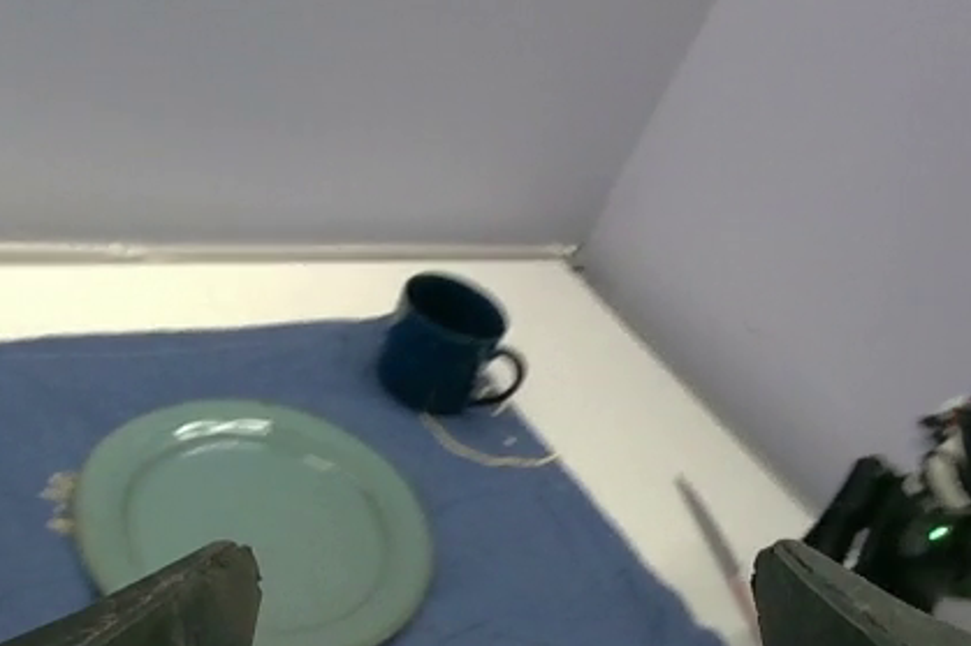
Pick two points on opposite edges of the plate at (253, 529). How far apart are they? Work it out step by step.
Actual span ≈ 21.8 cm
Edge pixels: (98, 446), (416, 609)
Span in the image = sqrt((416 - 98)^2 + (609 - 446)^2) = 357 px
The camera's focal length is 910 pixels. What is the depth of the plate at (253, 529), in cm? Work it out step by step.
Depth = focal length * actual span / span in the image = 910 * 21.8 / 357 = 55.6 cm
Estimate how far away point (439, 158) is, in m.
0.890
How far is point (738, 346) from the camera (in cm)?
98.6
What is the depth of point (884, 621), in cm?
10.2
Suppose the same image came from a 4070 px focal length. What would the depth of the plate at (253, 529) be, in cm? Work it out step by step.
Depth = focal length * actual span / span in the image = 4070 * 21.8 / 357 = 248.5 cm
